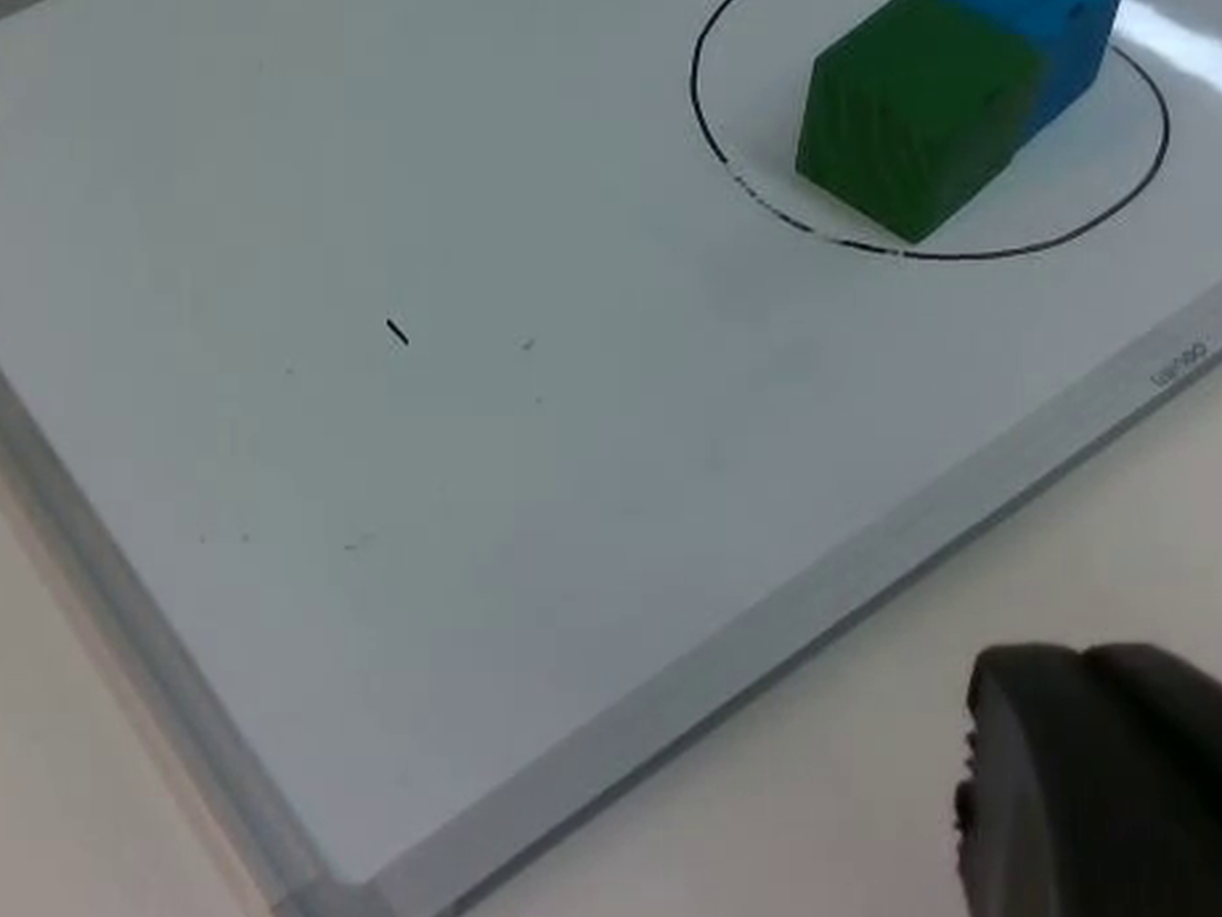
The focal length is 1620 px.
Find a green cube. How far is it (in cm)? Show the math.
Location: (921, 102)
Edge pixels: (854, 205), (973, 14)
Apparent size = sqrt((973 - 854)^2 + (205 - 14)^2) = 225 px
True size: about 6.7 cm
Distance from the camera = focal length * true size / apparent size = 1620 * 6.7 / 225 = 48.2 cm
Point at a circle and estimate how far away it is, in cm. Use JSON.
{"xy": [1098, 157], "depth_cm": 53.2}
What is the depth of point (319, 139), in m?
0.56
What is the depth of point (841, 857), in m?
0.39
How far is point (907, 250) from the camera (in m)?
0.51
